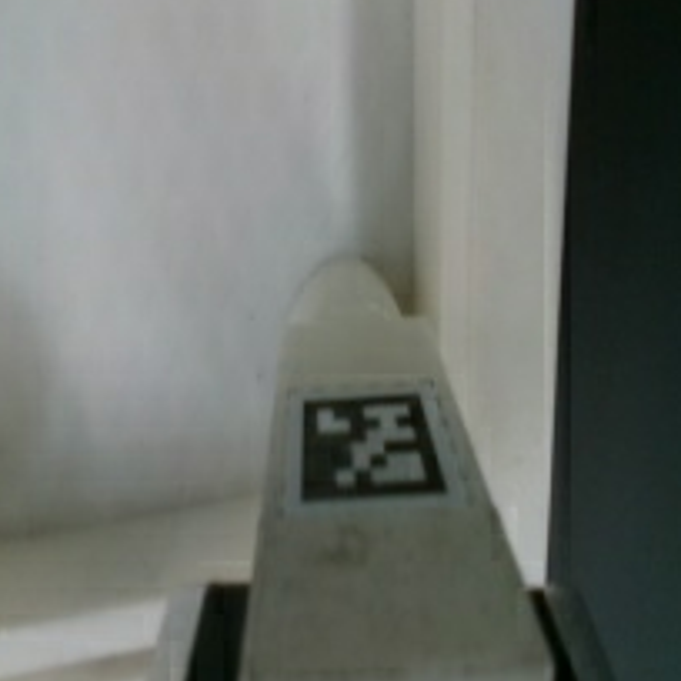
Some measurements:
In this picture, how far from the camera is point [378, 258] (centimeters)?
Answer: ~13.9 cm.
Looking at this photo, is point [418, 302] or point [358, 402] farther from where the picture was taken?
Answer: Point [418, 302].
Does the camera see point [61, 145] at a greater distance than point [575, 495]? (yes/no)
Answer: No.
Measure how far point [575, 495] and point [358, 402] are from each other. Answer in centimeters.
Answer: ~10.2 cm.
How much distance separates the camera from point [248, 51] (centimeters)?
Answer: ~12.7 cm.
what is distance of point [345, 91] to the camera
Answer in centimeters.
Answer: ~13.1 cm.
